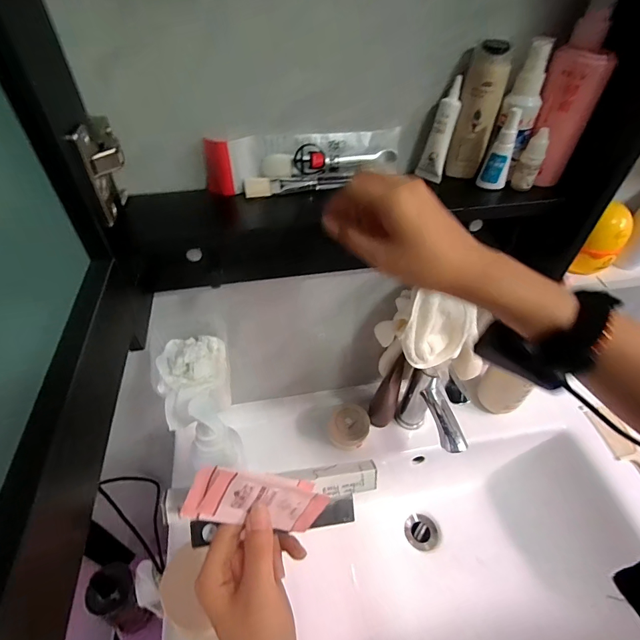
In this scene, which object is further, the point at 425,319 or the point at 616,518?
the point at 616,518

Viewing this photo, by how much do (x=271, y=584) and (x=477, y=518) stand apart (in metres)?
0.55

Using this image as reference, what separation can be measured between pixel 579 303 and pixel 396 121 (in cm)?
24.6

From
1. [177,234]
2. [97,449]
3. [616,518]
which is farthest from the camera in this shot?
[616,518]

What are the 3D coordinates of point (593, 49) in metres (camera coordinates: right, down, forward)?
(0.230, -0.228, 0.320)

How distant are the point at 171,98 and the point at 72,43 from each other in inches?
2.88

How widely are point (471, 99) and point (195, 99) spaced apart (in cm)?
24.6

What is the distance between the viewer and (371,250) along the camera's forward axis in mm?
273

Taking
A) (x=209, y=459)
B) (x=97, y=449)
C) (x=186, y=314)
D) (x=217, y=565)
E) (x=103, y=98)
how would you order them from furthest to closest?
(x=186, y=314) > (x=209, y=459) > (x=103, y=98) > (x=217, y=565) > (x=97, y=449)

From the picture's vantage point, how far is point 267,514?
26.1cm

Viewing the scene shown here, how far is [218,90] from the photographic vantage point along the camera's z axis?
12.68 inches

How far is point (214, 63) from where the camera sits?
0.31 m

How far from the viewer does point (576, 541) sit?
1.925 feet

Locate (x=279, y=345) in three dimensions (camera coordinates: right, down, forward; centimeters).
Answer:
(-6.3, 3.9, 59.3)

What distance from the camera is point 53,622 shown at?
154mm

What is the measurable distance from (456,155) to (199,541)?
407 mm

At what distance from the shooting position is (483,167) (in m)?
0.38

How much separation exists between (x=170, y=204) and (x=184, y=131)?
0.07m

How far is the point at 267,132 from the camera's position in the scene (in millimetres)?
355

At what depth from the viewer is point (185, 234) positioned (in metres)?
0.40

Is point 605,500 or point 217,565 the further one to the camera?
point 605,500

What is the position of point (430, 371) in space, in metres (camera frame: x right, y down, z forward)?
(0.158, 0.073, 0.544)

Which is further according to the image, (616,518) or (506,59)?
(616,518)
